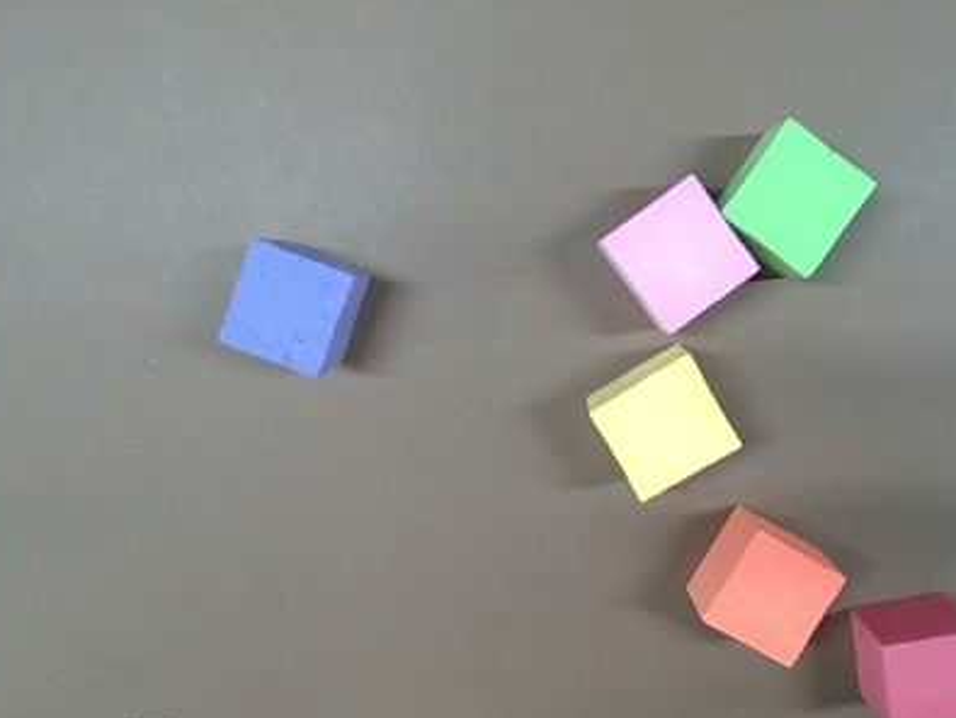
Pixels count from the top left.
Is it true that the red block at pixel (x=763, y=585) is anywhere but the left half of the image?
yes

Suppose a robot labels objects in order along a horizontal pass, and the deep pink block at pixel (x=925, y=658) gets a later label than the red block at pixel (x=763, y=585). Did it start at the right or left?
left

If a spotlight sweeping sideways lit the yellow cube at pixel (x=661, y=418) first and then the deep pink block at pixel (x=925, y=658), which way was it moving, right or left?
right

